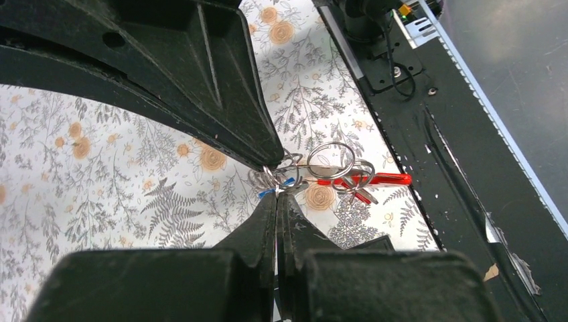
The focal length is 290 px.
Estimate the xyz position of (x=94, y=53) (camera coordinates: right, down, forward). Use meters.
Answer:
(-0.070, -0.041, 0.105)

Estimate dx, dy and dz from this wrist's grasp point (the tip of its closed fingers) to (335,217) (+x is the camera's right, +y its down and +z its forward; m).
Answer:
(0.068, 0.051, 0.231)

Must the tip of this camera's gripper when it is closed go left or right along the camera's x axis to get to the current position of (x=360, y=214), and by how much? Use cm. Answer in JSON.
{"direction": "right", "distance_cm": 9.9}

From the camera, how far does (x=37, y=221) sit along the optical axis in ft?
1.666

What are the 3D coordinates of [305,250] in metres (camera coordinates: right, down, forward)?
(0.005, 0.023, 0.075)

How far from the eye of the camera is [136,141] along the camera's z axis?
48.3 centimetres

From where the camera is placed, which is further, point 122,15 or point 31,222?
point 31,222

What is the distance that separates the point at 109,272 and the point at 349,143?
1.243 feet

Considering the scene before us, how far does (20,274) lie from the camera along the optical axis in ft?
1.628

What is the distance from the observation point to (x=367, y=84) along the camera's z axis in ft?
1.314

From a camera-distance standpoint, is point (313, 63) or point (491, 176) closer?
point (491, 176)

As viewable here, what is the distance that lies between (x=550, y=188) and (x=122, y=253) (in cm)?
43.3

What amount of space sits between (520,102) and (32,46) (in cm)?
45.0

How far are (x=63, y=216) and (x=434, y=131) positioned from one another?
0.606m

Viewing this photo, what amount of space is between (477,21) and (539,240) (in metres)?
0.280

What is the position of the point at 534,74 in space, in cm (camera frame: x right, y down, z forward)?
(30.4, -11.0, 34.8)

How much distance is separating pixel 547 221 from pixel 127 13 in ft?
1.406

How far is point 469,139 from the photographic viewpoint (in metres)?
0.352

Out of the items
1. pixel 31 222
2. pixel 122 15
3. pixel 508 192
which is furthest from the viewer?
pixel 31 222

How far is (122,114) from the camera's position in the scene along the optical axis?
0.501 metres

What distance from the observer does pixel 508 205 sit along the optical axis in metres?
0.330

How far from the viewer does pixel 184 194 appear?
17.42 inches

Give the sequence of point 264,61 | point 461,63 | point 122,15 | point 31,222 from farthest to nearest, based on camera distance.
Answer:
point 31,222 > point 264,61 > point 461,63 > point 122,15

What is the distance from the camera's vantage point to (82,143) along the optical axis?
0.513m

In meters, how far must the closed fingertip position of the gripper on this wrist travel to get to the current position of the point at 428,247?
0.278

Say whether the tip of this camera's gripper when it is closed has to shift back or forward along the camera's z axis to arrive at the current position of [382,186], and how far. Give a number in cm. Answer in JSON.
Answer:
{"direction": "forward", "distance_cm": 22.1}

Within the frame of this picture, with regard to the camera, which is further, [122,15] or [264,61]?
[264,61]
